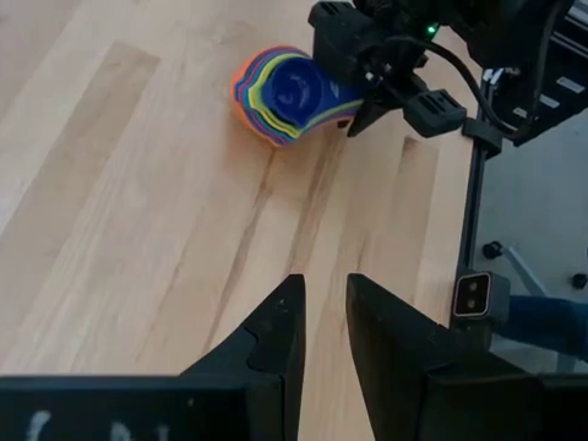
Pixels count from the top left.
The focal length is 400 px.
How far back from the lens is the surface at x=252, y=36? Answer in a sentence. I'd estimate 44.7 cm.
Compute the depth of the cups at x=287, y=91 in camera coordinates. Tell me briefly. Somewhere near 35.5 cm.
hey which is further back, the surface at x=520, y=103 or the surface at x=317, y=158
Answer in a sentence. The surface at x=520, y=103 is further.
So how far away from us is the surface at x=207, y=94 in this picture? Tell me briefly. 40.9 cm from the camera.
From the camera, how far is the surface at x=16, y=267? Answer in a sentence. I'd estimate 31.5 cm.
How far are the cups at x=287, y=91 and the surface at x=16, y=267 from each other? Tell me briefly. Straight line: 27.0 cm.
Who's closer to the camera, the surface at x=289, y=422 or the surface at x=109, y=96? Answer in a sentence. Pretty sure it's the surface at x=289, y=422.
